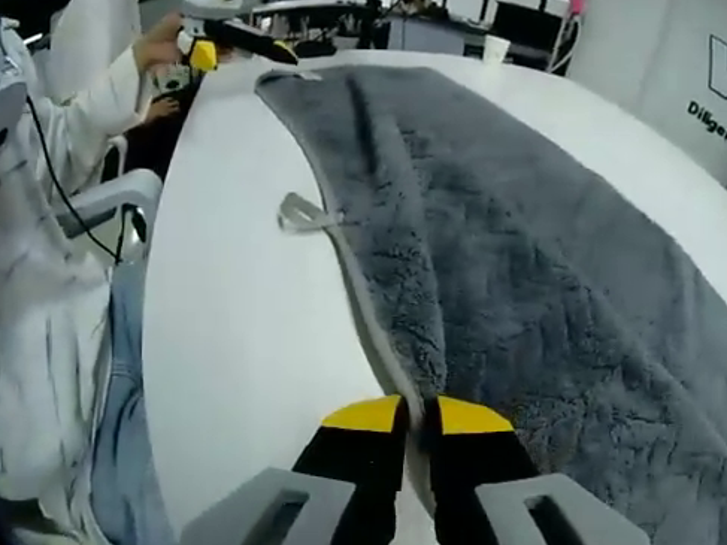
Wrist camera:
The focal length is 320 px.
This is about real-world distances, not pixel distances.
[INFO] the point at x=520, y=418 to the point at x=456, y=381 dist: 0.034 meters
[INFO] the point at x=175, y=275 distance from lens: 0.167 meters
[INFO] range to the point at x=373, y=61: 0.540 meters
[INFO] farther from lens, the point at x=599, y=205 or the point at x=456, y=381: the point at x=599, y=205
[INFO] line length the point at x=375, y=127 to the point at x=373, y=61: 0.380 meters
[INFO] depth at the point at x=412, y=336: 0.141 meters
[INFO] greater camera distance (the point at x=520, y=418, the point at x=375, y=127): the point at x=375, y=127
